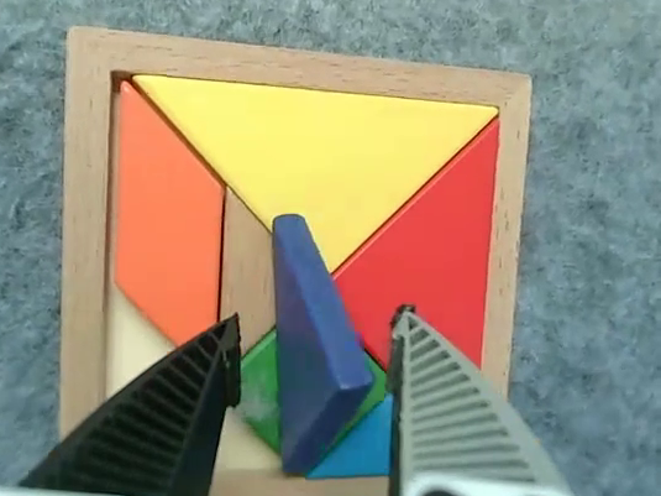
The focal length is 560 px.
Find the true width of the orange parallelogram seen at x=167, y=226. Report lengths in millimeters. 26 mm, roughly.
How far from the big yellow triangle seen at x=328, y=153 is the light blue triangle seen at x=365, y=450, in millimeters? roughly 78 mm
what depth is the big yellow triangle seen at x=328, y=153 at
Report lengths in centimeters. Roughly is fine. 14 cm or so.
